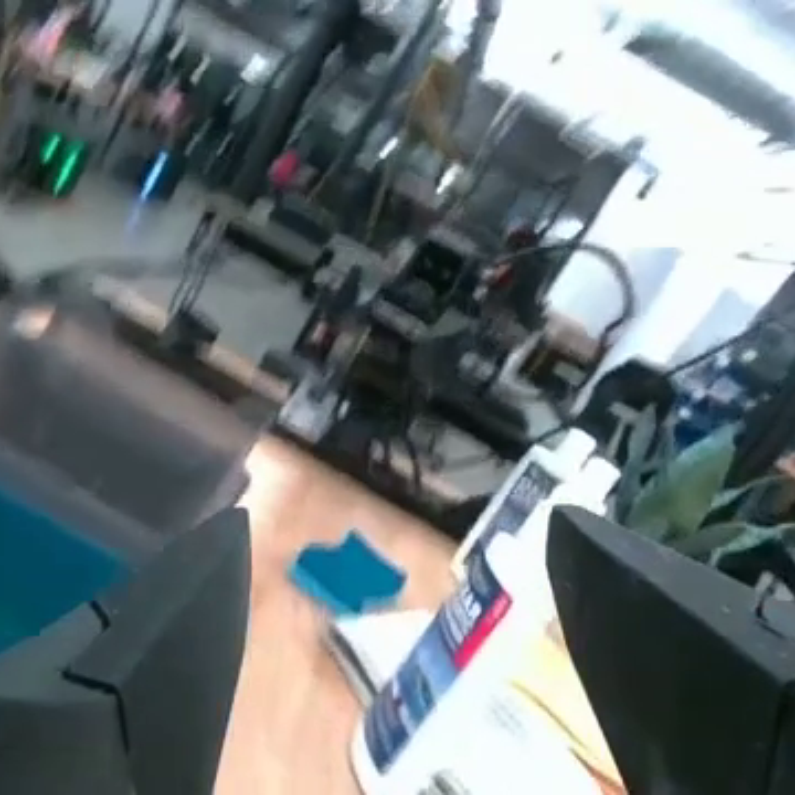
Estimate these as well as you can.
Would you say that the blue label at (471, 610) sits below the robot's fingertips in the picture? Yes.
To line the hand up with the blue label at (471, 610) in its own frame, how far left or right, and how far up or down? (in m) The gripper should go 0.061 m to the right and 0.164 m down.
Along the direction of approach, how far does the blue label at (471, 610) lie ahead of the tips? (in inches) Approx. 8.1 in.
